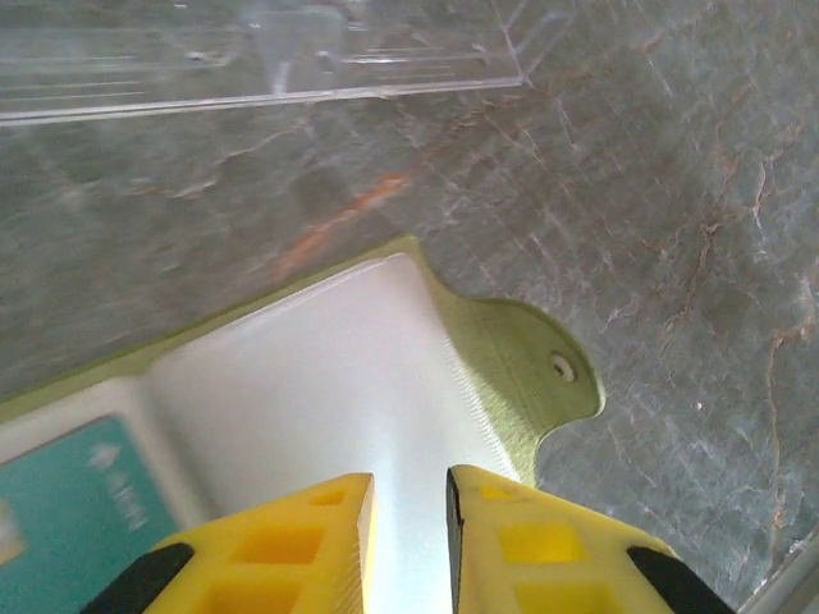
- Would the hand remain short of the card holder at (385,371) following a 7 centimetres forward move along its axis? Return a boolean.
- false
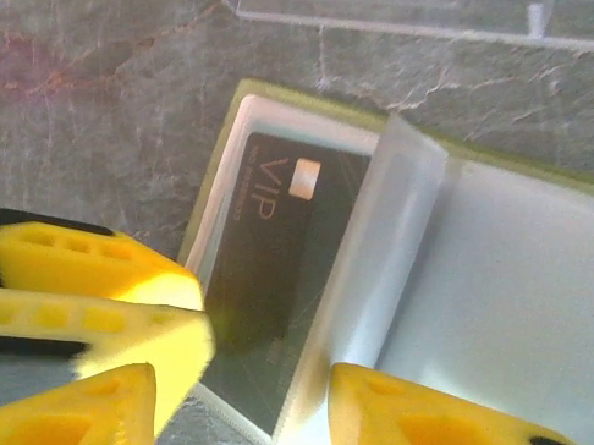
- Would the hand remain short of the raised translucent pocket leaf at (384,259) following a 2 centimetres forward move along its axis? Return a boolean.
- true
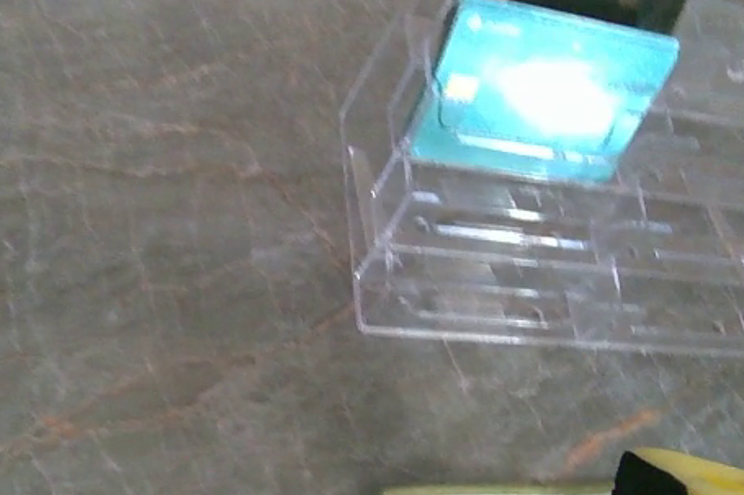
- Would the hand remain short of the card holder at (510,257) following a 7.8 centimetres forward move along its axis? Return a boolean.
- true
